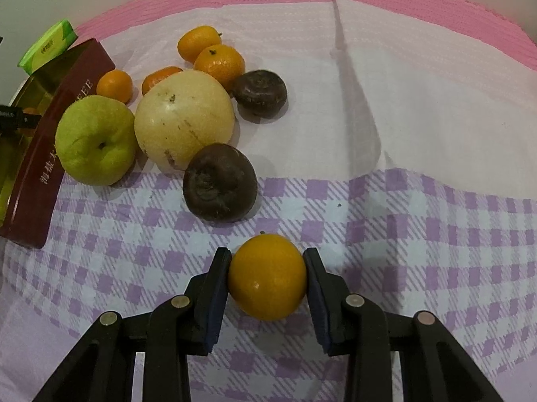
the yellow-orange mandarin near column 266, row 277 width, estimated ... 4 centimetres
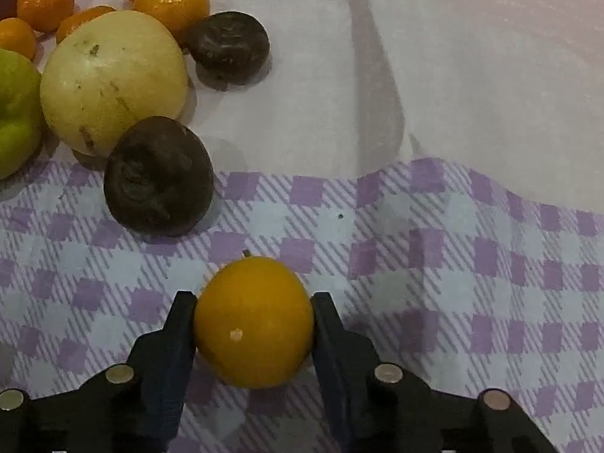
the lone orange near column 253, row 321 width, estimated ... 4 centimetres
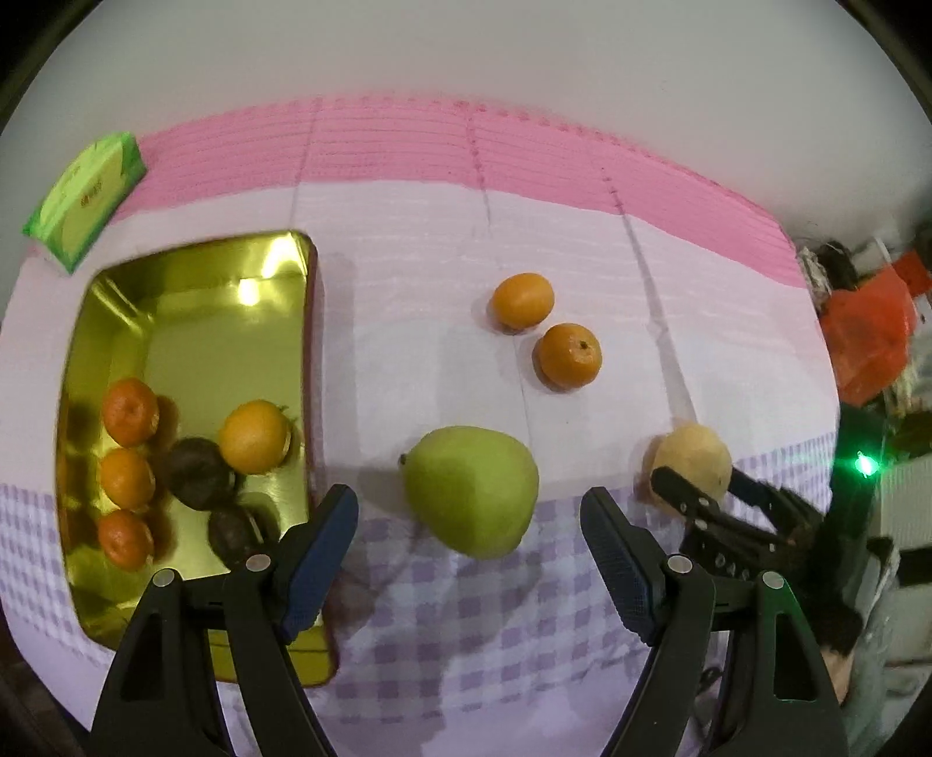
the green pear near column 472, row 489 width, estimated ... 7 centimetres
